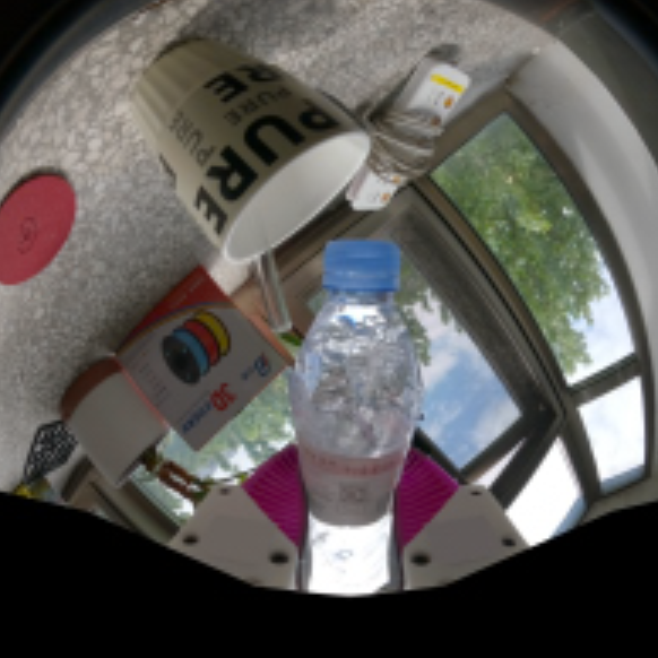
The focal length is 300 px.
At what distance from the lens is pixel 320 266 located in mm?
731

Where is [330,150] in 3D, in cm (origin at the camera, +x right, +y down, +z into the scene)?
(-0.1, -9.9, 14.4)

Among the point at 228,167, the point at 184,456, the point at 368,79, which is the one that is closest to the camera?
the point at 228,167

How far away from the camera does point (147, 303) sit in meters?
0.372

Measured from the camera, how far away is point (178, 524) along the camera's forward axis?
0.674m

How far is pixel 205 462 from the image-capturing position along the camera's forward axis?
731 millimetres

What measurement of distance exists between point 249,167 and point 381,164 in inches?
14.93

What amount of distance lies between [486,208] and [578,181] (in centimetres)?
34.8

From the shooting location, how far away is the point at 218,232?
10.6 cm

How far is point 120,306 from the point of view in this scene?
1.009 feet

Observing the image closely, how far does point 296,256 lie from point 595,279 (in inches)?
38.16

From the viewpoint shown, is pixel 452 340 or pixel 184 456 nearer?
pixel 184 456

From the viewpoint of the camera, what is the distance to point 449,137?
2.329 feet

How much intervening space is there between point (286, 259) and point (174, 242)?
0.418 metres

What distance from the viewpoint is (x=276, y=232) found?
0.166m

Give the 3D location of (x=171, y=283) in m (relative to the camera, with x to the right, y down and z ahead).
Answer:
(-0.233, -0.066, 0.389)

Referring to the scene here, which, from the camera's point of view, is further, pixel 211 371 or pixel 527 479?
pixel 527 479

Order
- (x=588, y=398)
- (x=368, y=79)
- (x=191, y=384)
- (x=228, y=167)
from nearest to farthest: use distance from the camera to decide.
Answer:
(x=228, y=167), (x=368, y=79), (x=191, y=384), (x=588, y=398)

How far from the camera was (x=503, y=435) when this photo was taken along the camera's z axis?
0.877m

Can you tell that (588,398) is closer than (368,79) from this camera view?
No

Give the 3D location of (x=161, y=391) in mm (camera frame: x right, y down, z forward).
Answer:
(-258, 95, 393)

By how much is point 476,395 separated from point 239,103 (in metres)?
0.976

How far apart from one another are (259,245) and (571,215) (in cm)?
96.5
